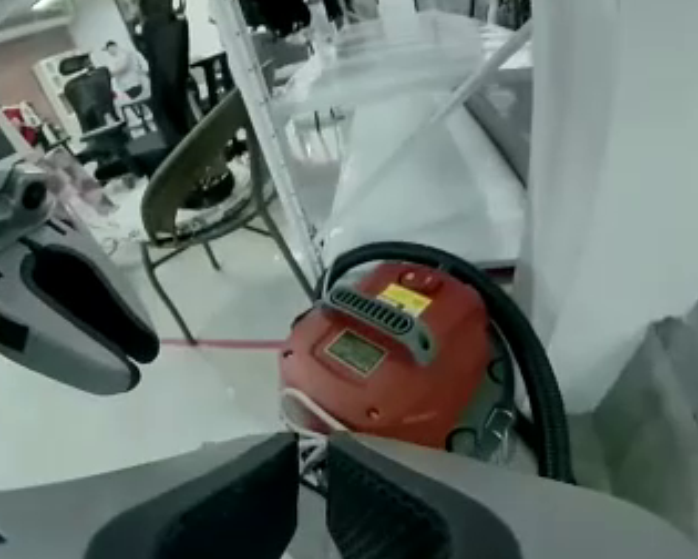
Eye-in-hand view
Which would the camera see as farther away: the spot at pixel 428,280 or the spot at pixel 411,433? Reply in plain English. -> The spot at pixel 428,280 is the farther one.
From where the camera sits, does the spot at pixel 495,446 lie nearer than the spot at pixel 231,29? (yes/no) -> yes
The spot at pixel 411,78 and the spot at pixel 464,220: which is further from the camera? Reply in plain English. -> The spot at pixel 464,220 is the farther one.
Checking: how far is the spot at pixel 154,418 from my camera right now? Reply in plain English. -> Its depth is about 84.3 cm.
